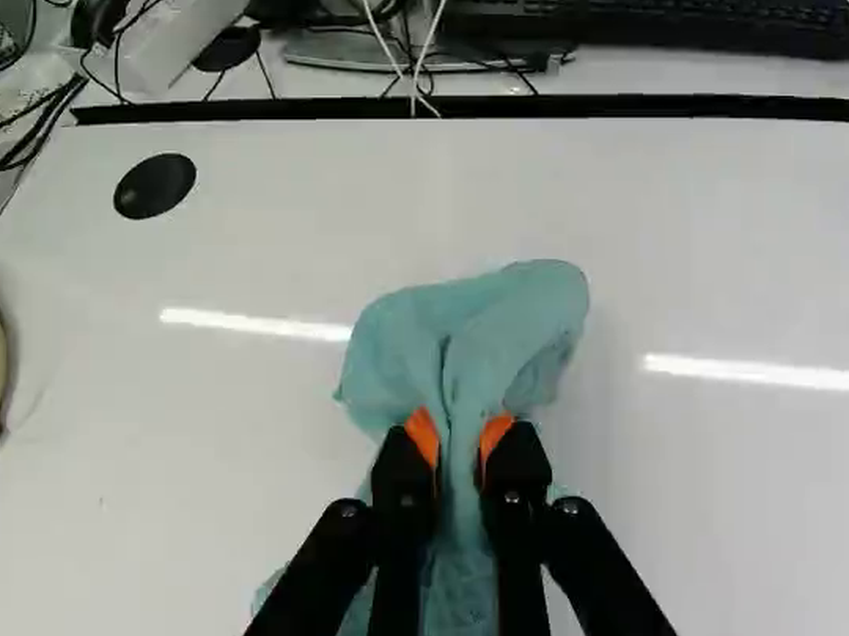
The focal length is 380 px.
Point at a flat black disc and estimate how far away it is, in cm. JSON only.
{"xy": [156, 184], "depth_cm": 38.9}
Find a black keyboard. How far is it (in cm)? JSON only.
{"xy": [664, 16], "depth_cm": 37.2}
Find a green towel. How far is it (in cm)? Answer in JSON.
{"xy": [392, 357], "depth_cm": 15.5}
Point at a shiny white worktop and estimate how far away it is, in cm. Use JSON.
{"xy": [757, 570], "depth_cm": 22.1}
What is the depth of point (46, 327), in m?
0.335
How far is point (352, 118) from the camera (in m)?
0.419
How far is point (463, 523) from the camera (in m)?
0.124
